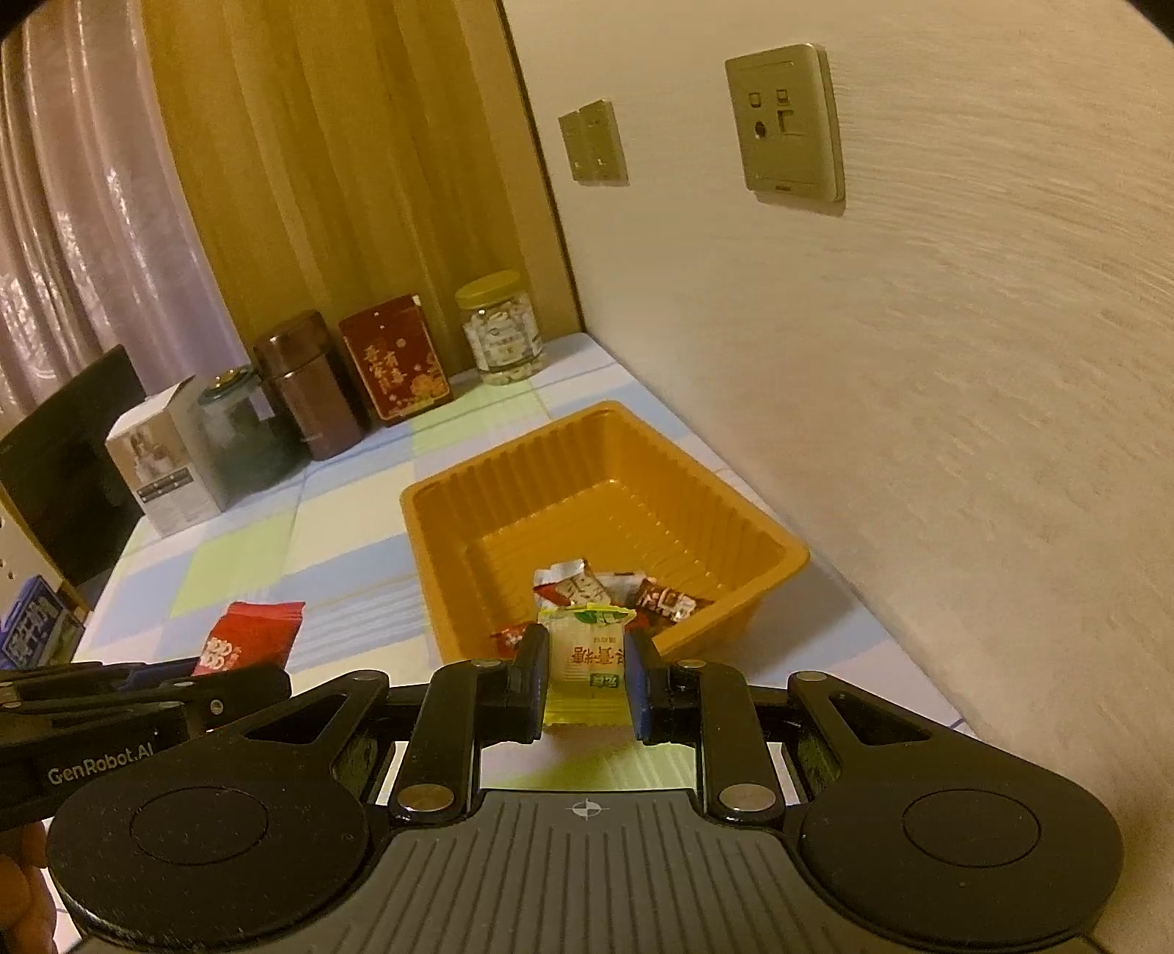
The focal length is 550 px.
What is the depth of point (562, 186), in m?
0.652
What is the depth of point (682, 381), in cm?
53.8
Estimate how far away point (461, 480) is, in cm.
46.9
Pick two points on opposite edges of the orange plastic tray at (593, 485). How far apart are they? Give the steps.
Actual size ≈ 21.6 cm
Edges: (428, 609), (737, 493)
Apparent size = √((737 - 428)² + (609 - 493)²) = 330 px
